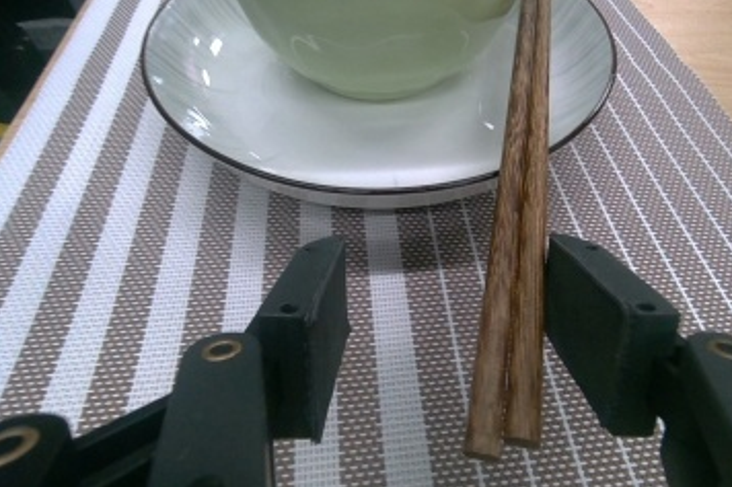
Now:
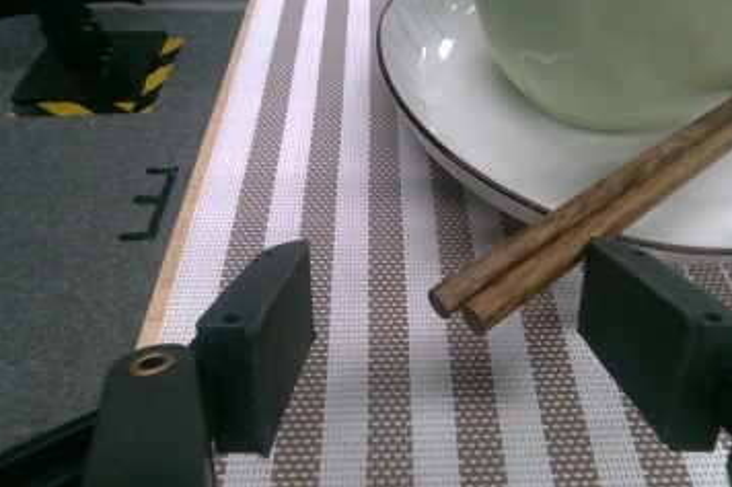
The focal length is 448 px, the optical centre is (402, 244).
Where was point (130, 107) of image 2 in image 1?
hidden
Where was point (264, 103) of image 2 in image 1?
[72, 99]
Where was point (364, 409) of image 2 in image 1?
[96, 360]
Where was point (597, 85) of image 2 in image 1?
[328, 57]
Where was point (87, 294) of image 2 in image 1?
hidden
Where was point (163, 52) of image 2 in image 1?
hidden
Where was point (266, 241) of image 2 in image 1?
[41, 222]
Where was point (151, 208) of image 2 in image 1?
hidden
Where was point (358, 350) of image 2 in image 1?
[104, 310]
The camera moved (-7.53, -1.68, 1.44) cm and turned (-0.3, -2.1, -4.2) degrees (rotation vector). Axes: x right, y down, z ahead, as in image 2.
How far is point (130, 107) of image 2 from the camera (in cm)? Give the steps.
Same point in image 1: hidden, so can't triangulate
Estimated depth ≈ 111.3 cm
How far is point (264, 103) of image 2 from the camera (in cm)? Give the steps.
Same point in image 1: (72, 99)
Lens distortion: small
Corrected for the turn = (72, 99) rotated by (0.3, 2.1, 4.2) degrees = (107, 77)
Parallax in x = 107 - 264 = -157 px
Pixels from centre = 107 - 402 = -295 px
Depth = (focal length · move right - pixels from centre · move ahead) / parallax = (448 · (-7.53) - (-295) · 1.44) / (-157) = (-3373.44 - (-424.8)) / (-157) = -2948.64 / (-157) = 18.8 cm
